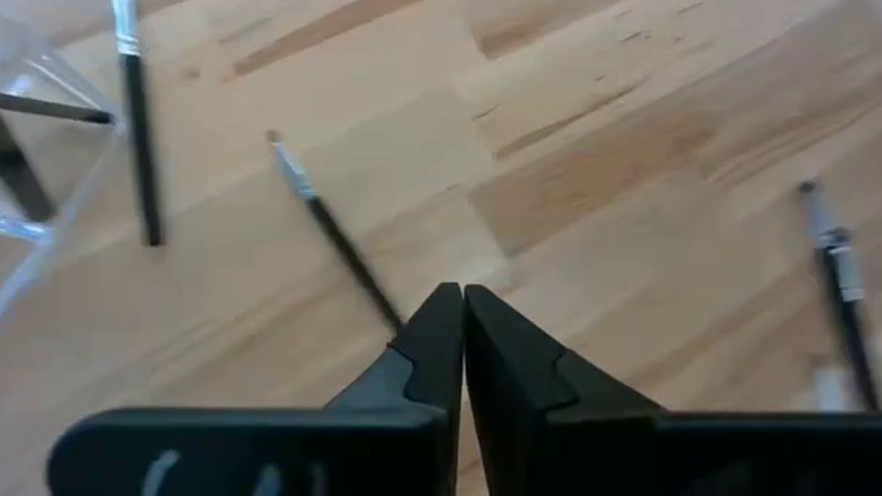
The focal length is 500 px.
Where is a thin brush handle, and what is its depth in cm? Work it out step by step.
Pixel: (129, 59)
Opposite edges: (131, 56), (154, 245)
Size in pixels = √((154 − 131)² + (245 − 56)²) = 190 px
Actual size ≈ 8.3 cm
Depth = focal length × actual size / size in pixels = 500 × 8.3 / 190 = 21.8 cm
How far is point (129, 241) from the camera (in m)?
0.206
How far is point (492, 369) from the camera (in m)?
0.080
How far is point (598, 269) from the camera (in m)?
0.241
